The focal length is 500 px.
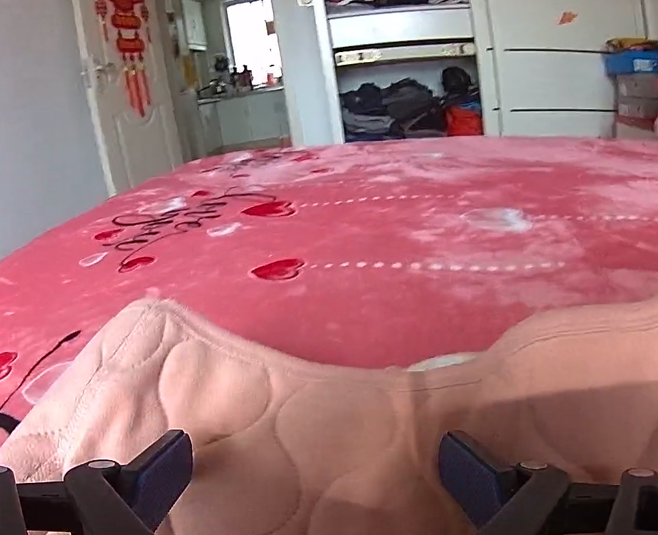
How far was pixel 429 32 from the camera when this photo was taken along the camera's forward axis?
6.707 feet

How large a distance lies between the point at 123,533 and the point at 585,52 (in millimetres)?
2404

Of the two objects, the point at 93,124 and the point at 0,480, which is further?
the point at 93,124

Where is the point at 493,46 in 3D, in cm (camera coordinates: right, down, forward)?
(71.9, -98.7, 196.9)

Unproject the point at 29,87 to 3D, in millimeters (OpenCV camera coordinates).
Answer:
(-1188, -756, 1655)

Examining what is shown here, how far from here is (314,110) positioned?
7.455 feet

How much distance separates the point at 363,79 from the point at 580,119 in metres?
1.027

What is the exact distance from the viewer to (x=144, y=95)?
2404 mm

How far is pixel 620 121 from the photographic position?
1.796 metres

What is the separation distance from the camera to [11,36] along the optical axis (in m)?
1.524

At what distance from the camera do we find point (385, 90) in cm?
227.4

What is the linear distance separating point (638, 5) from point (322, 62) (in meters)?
1.522

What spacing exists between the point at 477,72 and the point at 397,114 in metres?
0.447

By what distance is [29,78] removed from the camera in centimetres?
164.8

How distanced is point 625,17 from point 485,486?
2.474 meters

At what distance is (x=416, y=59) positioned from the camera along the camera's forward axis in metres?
2.132

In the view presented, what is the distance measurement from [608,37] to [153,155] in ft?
7.620

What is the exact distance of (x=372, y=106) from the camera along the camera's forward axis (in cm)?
224.5

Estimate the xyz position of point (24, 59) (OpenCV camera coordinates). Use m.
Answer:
(-1.205, -0.875, 1.613)
